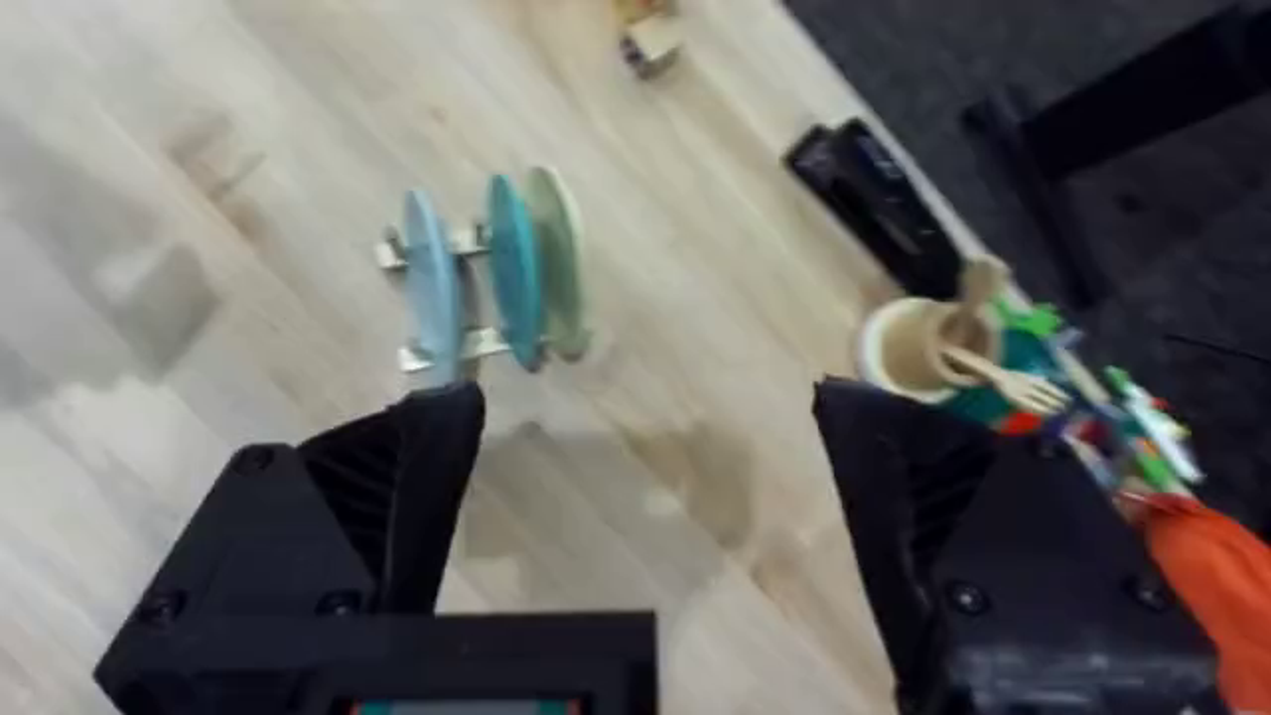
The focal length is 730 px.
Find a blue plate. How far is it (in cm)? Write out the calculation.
Location: (513, 245)
Edge pixels: (506, 176), (525, 366)
Span in pixels = √((525 − 506)² + (366 − 176)²) = 191 px
Actual span ≈ 11.1 cm
Distance from the camera = focal length × actual span ÷ span in pixels = 730 × 11.1 ÷ 191 = 42.4 cm
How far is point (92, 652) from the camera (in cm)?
42.0
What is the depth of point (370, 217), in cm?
48.0
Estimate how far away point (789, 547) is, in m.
0.518
